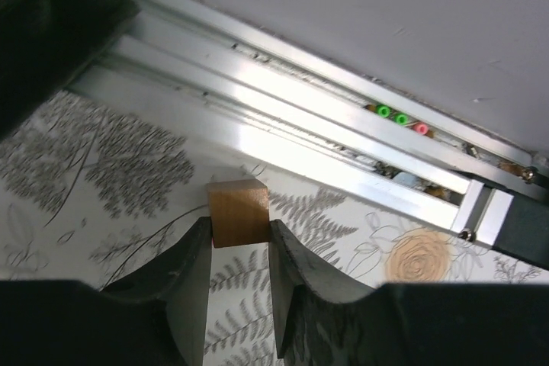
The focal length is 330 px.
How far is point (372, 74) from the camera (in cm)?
21.2
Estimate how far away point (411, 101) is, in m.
0.22
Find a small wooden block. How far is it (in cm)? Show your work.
Position in the image: (238, 207)
Endpoints: (210, 215), (268, 210)
Size in the image = sqrt((268 - 210)^2 + (215 - 210)^2) = 58 px
Physical size ≈ 2.5 cm
Distance = focal length * physical size / size in the image = 330 * 2.5 / 58 = 14.2 cm
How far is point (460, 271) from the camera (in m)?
0.19
